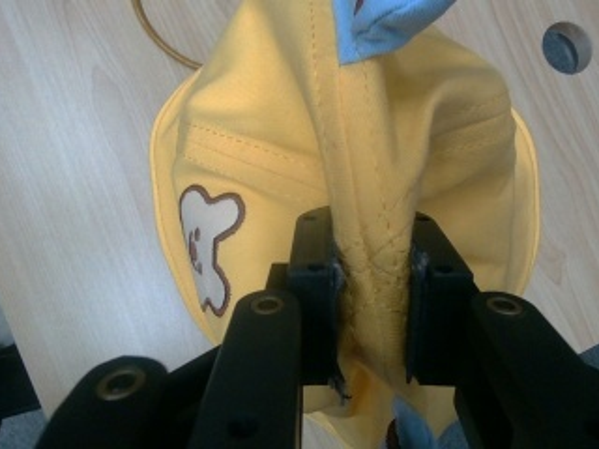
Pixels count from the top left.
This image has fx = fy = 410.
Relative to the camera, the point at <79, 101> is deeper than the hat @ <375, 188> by 9 in.
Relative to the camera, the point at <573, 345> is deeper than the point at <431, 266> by 10 in.
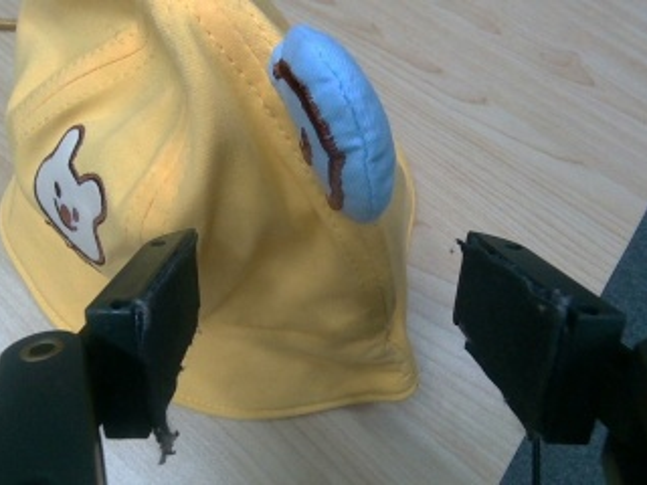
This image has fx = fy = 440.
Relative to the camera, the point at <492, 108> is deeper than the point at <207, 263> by 6 in.
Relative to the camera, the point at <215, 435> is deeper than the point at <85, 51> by 2 in.
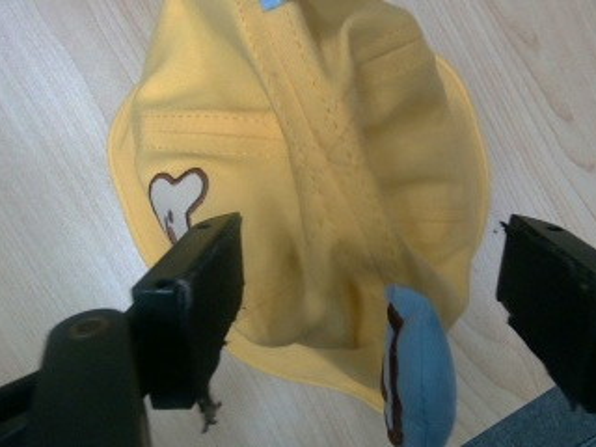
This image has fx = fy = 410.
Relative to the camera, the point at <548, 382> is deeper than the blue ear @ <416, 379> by 6 in.
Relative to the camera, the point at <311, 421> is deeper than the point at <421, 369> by 6 in.
